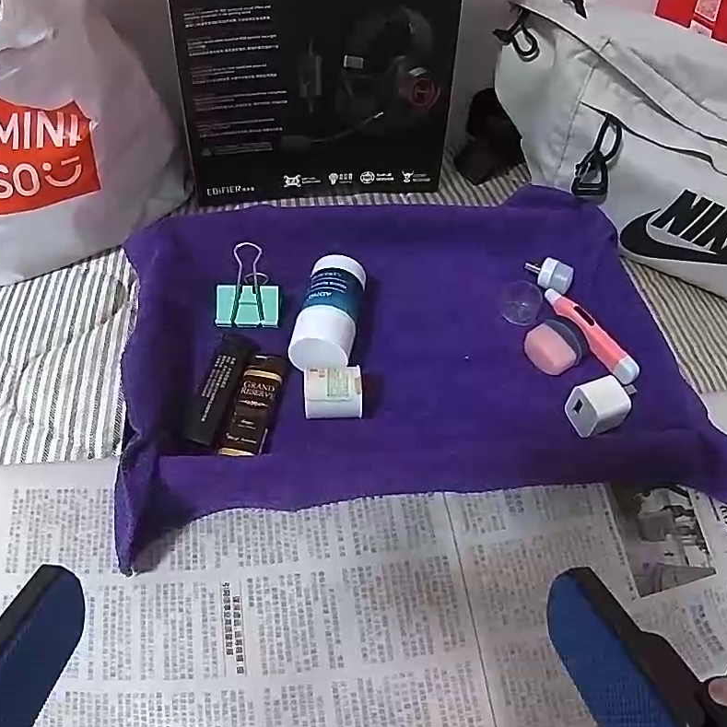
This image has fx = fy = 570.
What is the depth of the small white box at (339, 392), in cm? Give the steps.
True size ≈ 3.2 cm
Endpoints: (303, 394), (362, 392)
Size in pixels = √((362 - 303)² + (394 - 392)²) = 59 px
Distance from the camera = focal length × true size / size in pixels = 570 × 3.2 / 59 = 30.9 cm
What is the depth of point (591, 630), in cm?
9.0
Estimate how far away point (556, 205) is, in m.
0.396
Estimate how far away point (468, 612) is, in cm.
26.5
